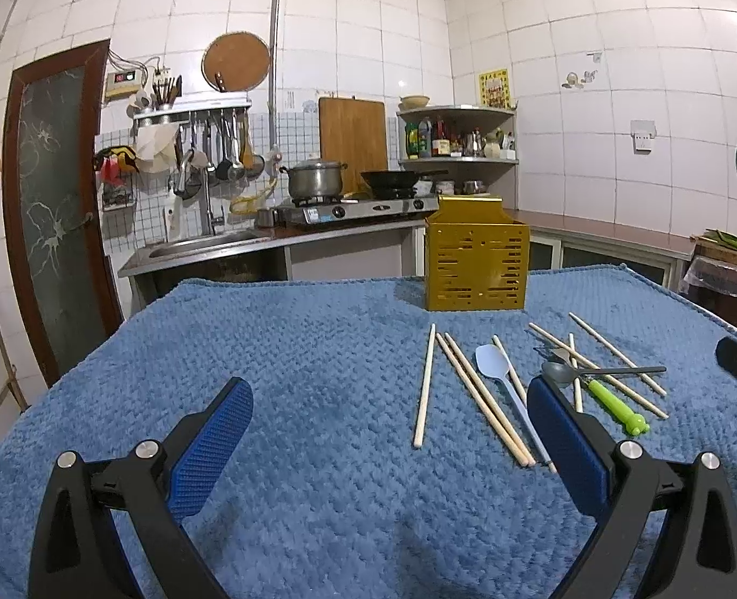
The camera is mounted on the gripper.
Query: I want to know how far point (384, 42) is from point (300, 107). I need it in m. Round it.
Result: ~0.8 meters
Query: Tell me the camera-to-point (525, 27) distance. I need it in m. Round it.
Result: Close to 1.4 meters.
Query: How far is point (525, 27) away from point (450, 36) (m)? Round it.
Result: The distance is about 0.7 meters.
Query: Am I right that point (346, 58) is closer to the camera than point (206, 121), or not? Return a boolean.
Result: false
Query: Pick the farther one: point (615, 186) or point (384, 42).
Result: That's point (384, 42).
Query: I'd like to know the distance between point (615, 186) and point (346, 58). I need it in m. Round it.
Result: The distance is about 1.7 meters.
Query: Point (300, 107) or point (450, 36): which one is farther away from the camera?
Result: The more distant is point (450, 36).
